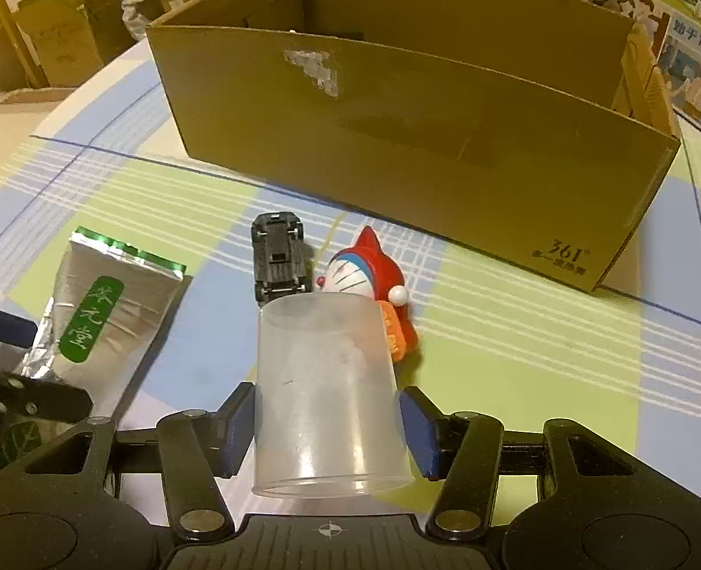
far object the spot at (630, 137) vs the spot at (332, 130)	the spot at (332, 130)
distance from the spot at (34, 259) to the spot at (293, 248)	222 mm
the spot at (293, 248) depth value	261 mm
